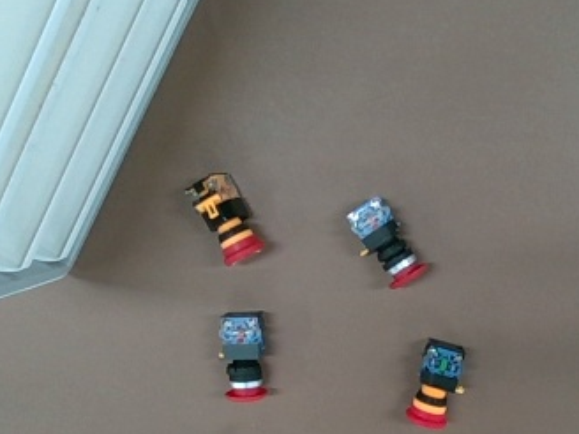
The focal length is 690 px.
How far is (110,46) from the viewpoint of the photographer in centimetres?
53.6

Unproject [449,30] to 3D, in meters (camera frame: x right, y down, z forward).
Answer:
(0.138, -0.159, 0.595)

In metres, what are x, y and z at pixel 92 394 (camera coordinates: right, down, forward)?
(-0.184, 0.169, 0.660)

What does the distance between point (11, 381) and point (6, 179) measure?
28.1 centimetres

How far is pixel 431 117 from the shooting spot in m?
0.602

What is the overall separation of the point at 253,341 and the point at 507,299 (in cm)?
23.3

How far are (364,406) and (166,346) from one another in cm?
19.3

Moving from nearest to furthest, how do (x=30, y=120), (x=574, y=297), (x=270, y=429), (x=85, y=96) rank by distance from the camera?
(x=30, y=120) < (x=85, y=96) < (x=574, y=297) < (x=270, y=429)

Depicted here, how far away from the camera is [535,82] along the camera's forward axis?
1.927 ft

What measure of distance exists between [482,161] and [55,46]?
34.7cm

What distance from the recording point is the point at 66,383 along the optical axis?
0.663 meters

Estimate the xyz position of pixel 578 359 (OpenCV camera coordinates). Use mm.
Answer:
(267, 130, 595)

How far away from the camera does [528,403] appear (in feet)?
1.981

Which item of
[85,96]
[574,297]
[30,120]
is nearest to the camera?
[30,120]

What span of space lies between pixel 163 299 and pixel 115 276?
0.156 ft

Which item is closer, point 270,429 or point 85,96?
point 85,96

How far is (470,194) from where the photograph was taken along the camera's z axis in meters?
0.601

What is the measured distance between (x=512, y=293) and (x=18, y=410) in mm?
479

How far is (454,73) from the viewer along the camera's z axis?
1.958 feet

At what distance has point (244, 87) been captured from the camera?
2.045ft

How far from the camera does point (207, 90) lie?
0.628 metres

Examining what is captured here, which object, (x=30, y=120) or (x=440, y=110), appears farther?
(x=440, y=110)

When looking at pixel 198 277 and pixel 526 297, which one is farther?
pixel 198 277
